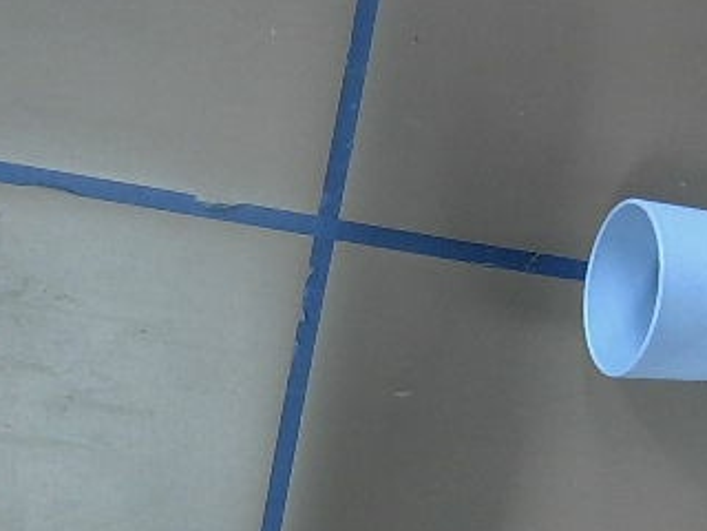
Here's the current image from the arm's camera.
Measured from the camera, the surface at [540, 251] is 49.6 cm away.
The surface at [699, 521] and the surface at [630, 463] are 4.6 cm apart.
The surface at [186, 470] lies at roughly 49.8 cm from the camera.
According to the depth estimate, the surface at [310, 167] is 48.5 cm from the camera.
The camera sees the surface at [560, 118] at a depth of 48.9 cm.
